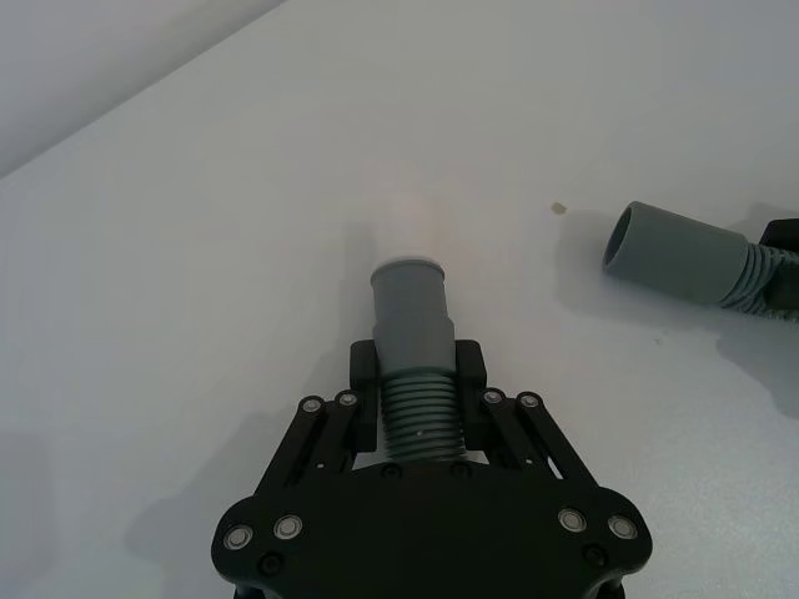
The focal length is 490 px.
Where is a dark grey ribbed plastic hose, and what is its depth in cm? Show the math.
Pixel: (749, 278)
Edges: (695, 303), (719, 227)
Size in the image = √((719 - 695)² + (303 - 227)²) = 80 px
Real size ≈ 2.9 cm
Depth = focal length × real size / size in the image = 490 × 2.9 / 80 = 17.8 cm
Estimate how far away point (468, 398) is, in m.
0.148
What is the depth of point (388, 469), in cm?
11.3
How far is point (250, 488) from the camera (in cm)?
14.1
